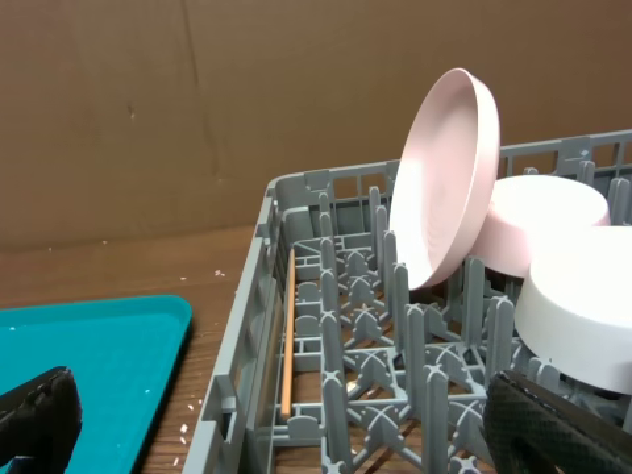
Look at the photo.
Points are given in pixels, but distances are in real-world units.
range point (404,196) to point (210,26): 32.3 cm
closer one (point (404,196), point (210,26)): Point (404,196)
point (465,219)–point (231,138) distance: 39.0 cm
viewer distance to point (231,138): 58.5 cm
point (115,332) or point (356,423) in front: Point (356,423)
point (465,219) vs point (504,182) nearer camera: Point (465,219)
